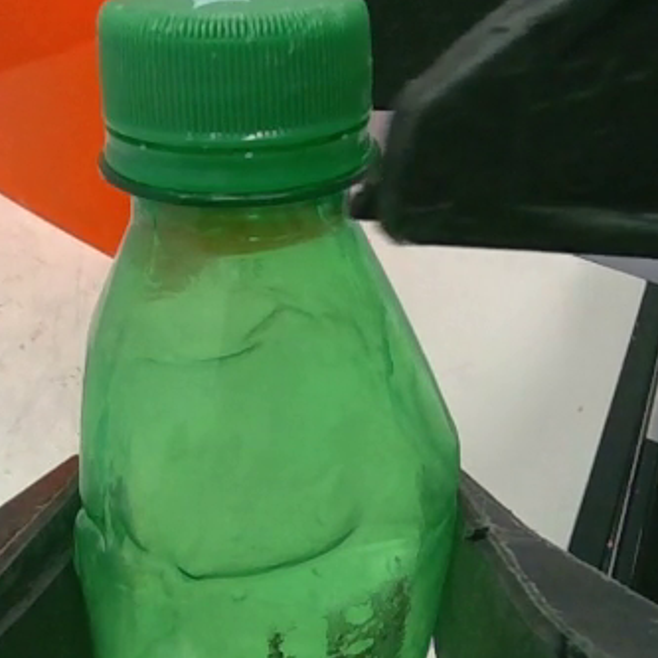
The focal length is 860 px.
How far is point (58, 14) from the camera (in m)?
0.547
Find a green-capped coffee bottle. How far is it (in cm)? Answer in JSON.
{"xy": [271, 457], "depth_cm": 9.5}
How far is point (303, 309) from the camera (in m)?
0.094
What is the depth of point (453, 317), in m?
0.653
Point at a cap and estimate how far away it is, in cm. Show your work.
Position in the image: (238, 64)
Edges: (103, 93), (370, 85)
Apparent size = √((370 − 103)² + (93 − 85)²) = 267 px
Actual size ≈ 2.7 cm
Distance from the camera = focal length × actual size / apparent size = 860 × 2.7 / 267 = 8.7 cm
